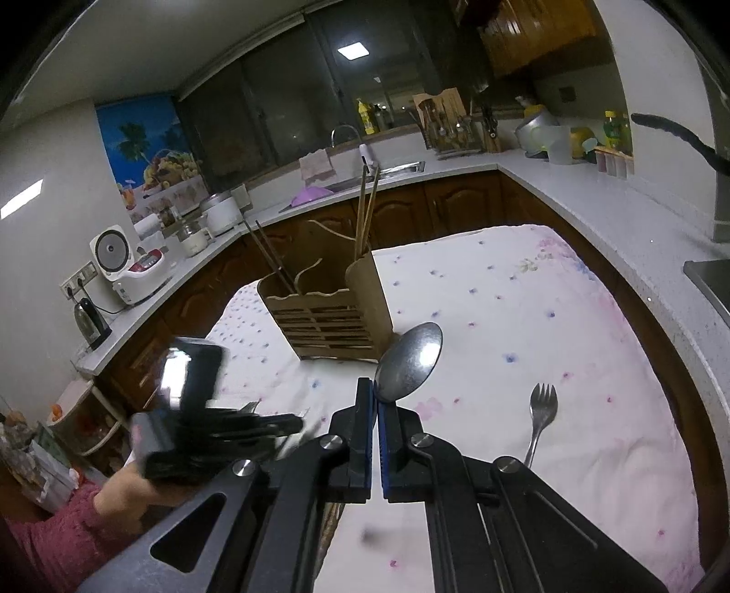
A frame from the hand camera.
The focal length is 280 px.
Prompt: Which vertical edge of the frame is the closest one to the rice cooker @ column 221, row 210, left or right?
Response: left

Prompt: Suppose a robot drags the rice cooker a little to the left. Relative to the image, is that away from the centre or toward the centre?
Response: away from the centre

